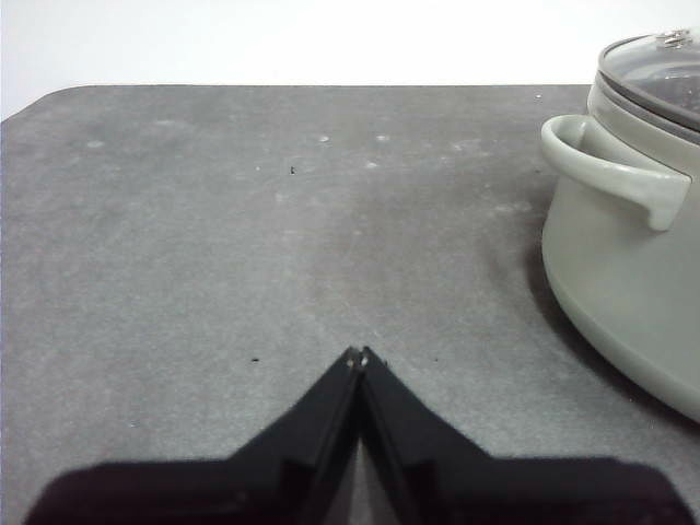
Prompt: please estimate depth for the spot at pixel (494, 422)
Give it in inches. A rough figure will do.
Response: 10 in

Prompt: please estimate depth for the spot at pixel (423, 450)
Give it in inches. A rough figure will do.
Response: 3 in

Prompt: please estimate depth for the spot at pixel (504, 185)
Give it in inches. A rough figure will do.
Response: 18 in

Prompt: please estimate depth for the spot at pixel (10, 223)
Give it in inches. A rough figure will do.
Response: 15 in

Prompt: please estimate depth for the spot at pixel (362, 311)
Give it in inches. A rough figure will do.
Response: 12 in

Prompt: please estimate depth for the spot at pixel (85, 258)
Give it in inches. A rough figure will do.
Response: 14 in

